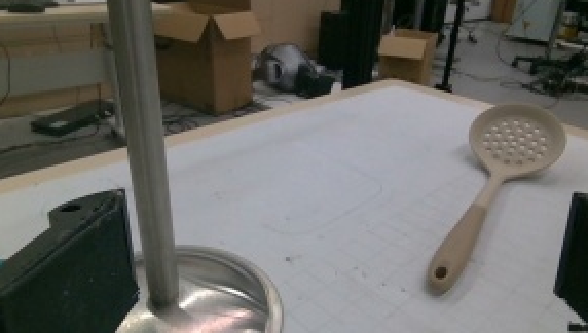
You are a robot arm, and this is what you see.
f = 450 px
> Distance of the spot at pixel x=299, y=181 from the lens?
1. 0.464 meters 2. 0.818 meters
1.
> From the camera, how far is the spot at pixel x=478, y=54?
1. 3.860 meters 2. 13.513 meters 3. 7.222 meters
1.
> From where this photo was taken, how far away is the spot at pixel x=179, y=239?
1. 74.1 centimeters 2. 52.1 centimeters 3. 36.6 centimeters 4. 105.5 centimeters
3.
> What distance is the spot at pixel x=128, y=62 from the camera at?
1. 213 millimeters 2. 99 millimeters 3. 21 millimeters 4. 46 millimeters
1.
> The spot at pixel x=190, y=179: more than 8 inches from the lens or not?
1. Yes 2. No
1.
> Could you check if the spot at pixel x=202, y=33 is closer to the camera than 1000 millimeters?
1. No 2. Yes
1.
